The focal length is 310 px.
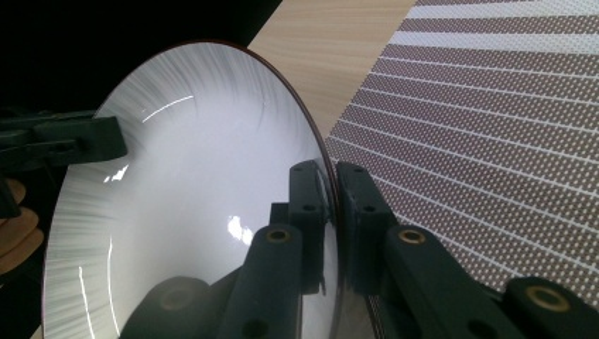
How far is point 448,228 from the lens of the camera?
131 millimetres

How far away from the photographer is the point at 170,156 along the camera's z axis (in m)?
0.175

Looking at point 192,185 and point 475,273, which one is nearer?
point 475,273

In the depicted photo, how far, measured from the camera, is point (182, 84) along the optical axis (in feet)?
0.525

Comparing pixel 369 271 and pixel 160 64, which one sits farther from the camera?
pixel 160 64

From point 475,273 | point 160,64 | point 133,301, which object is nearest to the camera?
point 475,273

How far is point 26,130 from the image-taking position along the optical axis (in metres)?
0.163

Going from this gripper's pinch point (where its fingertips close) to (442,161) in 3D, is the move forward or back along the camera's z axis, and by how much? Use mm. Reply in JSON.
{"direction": "forward", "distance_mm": 34}

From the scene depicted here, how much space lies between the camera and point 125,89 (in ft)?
0.537

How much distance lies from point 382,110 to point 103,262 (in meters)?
0.186

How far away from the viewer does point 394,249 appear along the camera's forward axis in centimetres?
6.5

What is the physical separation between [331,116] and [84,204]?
6.26 inches

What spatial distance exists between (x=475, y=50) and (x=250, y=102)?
12.5cm

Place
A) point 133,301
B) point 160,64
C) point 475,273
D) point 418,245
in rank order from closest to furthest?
1. point 418,245
2. point 475,273
3. point 160,64
4. point 133,301

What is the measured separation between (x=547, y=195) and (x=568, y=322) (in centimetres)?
9.0

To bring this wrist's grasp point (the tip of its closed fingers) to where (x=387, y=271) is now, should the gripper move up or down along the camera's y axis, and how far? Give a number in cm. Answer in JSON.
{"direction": "down", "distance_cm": 1.8}

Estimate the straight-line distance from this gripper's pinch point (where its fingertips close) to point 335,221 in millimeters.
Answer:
25

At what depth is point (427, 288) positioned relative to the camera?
5.3cm

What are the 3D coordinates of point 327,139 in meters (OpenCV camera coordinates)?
(0.018, -0.018, 0.194)

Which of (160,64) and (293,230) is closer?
(293,230)

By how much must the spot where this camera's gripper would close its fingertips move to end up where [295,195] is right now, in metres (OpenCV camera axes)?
(-0.010, 0.001, -0.029)

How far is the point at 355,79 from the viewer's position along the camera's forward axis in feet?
0.675

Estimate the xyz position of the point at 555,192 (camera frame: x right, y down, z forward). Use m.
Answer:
(0.098, 0.009, 0.116)

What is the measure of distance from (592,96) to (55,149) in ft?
0.829

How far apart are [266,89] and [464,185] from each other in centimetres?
9.7

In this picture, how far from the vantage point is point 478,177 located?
134mm

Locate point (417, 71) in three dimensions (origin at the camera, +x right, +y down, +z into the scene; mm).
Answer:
(70, -57, 180)
